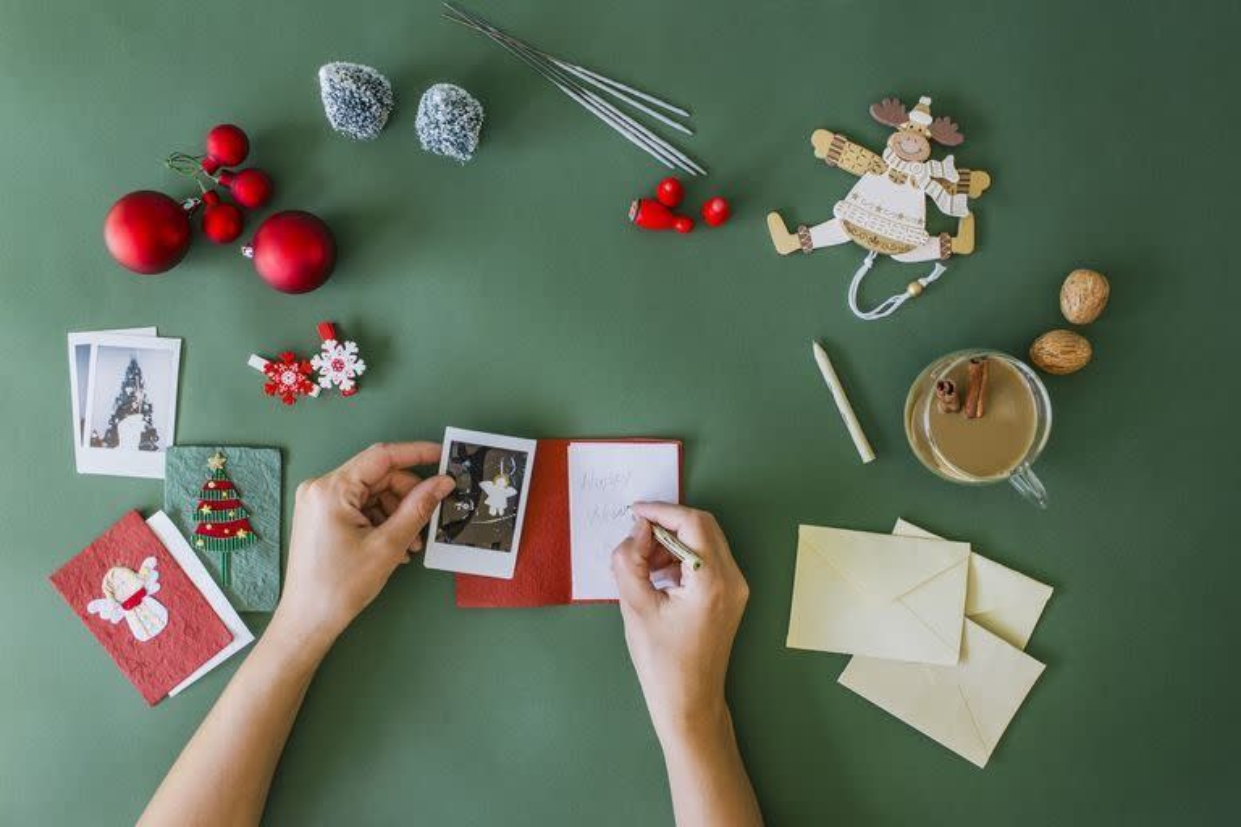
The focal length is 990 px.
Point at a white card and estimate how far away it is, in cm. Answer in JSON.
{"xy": [206, 590], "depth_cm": 61.5}
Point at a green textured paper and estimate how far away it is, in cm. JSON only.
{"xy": [256, 501], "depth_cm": 61.4}
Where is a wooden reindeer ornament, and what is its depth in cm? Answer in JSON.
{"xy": [892, 199], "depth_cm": 61.7}
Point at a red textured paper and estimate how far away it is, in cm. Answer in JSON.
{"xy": [540, 540], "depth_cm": 61.5}
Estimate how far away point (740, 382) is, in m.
0.619
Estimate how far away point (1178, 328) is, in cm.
62.7
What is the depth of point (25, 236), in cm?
61.7
